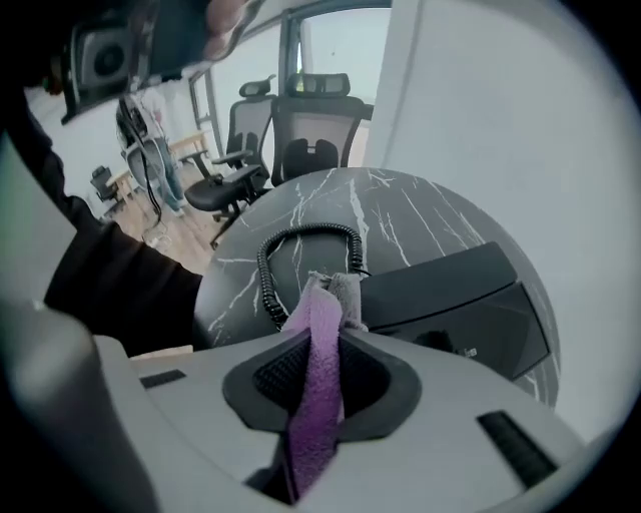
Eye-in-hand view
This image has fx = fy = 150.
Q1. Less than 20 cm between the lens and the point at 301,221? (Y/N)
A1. N.

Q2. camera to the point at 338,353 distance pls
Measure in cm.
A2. 9.5 cm.

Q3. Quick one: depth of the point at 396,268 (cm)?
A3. 20.7 cm.

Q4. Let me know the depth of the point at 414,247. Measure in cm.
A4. 23.5 cm.

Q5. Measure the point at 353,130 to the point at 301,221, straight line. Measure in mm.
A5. 783 mm.

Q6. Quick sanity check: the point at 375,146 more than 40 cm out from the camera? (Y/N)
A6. Y.

